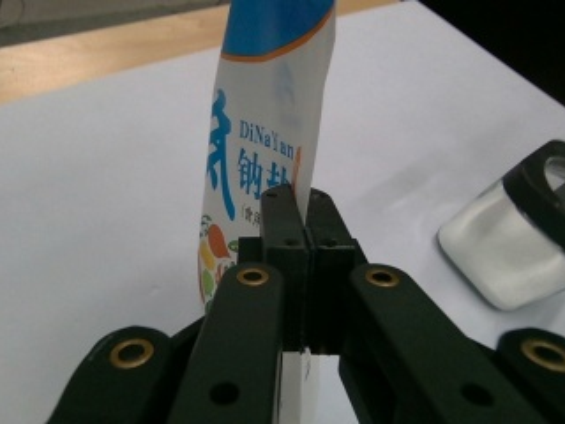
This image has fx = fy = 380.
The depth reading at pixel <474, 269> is 259 mm.
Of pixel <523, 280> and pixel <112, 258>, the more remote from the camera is pixel <523, 280>.
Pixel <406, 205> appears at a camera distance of 298 mm.
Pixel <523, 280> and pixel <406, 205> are 89 mm apart.
